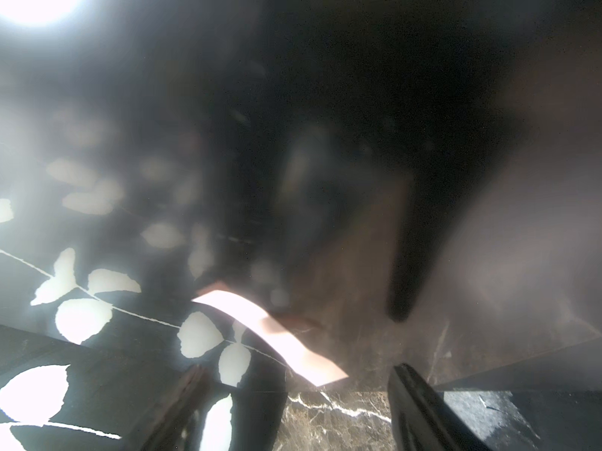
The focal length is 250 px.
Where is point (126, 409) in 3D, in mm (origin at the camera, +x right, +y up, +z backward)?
(-294, -289, -412)

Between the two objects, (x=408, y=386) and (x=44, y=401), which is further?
(x=44, y=401)

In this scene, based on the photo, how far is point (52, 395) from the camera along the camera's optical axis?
0.369 meters

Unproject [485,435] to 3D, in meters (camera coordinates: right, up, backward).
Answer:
(0.182, -0.193, -0.249)

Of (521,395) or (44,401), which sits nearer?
(521,395)

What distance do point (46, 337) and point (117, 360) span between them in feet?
0.346

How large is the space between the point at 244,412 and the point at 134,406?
201mm

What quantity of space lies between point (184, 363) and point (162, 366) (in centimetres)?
3.8

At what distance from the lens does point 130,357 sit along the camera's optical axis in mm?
430

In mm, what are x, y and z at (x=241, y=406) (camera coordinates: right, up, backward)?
(-121, -343, -505)

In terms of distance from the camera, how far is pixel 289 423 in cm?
48.0

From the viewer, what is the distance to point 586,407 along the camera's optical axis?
0.684 ft

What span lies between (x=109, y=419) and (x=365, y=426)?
0.409m

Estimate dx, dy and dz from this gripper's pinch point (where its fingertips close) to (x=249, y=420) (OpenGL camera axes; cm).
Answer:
(-10.3, -31.9, -41.1)

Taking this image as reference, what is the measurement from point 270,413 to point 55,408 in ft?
1.193

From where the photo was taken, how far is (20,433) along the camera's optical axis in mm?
344

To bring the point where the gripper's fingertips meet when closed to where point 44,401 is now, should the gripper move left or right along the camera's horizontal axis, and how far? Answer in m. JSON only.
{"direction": "left", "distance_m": 0.383}

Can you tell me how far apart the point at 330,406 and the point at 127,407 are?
34.4 centimetres

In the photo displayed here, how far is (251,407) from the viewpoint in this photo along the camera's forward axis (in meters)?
0.513

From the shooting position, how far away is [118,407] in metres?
0.407

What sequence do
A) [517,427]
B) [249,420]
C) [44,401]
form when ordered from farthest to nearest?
[249,420] → [44,401] → [517,427]

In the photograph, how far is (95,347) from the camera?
40.8cm

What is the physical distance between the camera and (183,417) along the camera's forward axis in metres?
0.073

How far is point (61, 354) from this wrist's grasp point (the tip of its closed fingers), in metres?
0.494

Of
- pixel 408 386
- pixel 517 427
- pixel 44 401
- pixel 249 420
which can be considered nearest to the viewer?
pixel 408 386

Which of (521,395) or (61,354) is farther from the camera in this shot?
(61,354)
